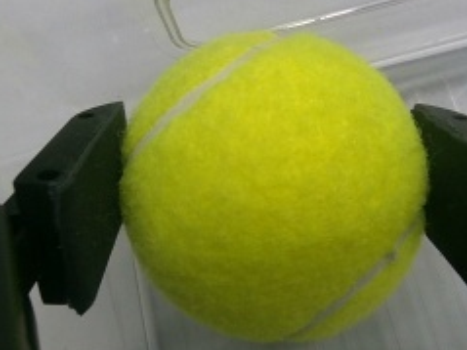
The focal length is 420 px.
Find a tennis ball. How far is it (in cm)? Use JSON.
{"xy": [272, 184], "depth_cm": 7.9}
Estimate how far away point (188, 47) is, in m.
0.15
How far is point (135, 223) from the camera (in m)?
0.09
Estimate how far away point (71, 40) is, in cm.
16.3
